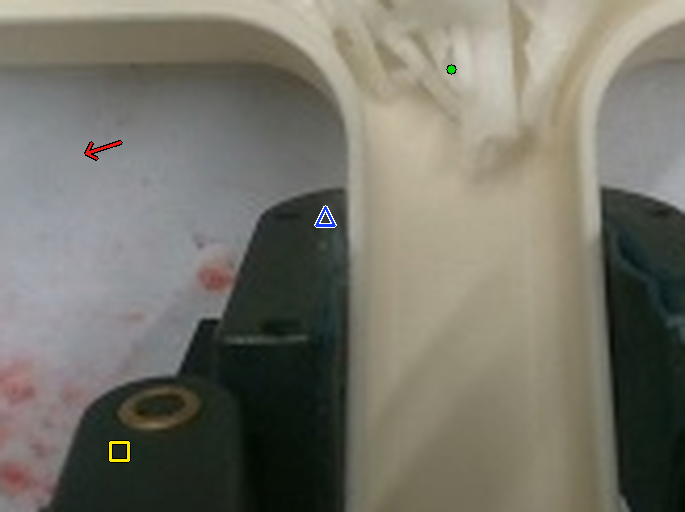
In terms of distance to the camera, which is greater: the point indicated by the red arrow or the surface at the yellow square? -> point indicated by the red arrow
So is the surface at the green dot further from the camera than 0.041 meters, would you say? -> Yes.
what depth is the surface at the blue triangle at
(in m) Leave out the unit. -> 0.089
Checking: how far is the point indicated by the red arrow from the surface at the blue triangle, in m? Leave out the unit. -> 0.041
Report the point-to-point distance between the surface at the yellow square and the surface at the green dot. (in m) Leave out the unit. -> 0.054
